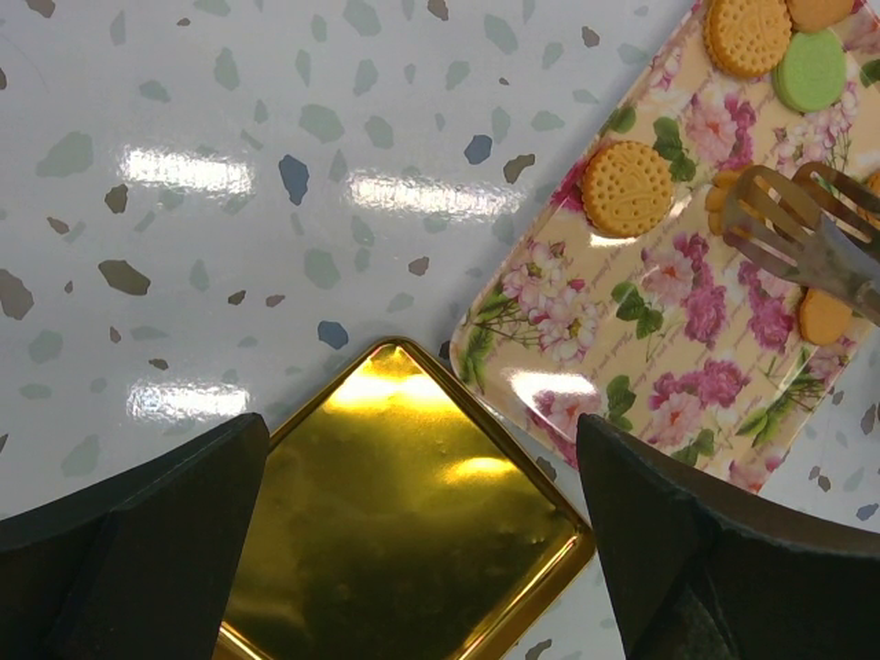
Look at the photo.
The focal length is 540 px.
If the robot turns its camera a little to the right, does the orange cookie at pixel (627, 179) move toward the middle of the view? Yes
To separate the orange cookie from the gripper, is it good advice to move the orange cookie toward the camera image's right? Yes
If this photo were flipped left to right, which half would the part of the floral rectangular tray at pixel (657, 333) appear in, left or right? Left
